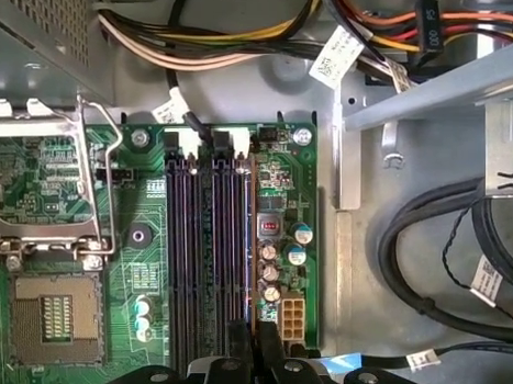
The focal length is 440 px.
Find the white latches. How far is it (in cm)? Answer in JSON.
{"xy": [241, 139], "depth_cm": 17.6}
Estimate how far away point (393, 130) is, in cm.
18.7
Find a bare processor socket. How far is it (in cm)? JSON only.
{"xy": [57, 315], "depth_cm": 19.3}
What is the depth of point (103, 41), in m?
0.18
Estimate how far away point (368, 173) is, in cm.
20.9
